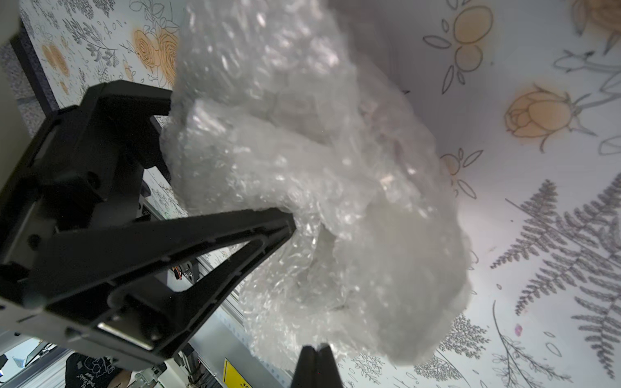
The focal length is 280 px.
From the lens, the spot at x=590, y=192 is about 101 mm away.
Measured from the camera, the spot at x=1, y=257 is 85 mm away.
As for the spot at x=52, y=153 and the spot at x=482, y=251, the farther away is the spot at x=482, y=251.
Between the spot at x=1, y=208 and the spot at x=174, y=340, the lens is nearest to the spot at x=1, y=208.
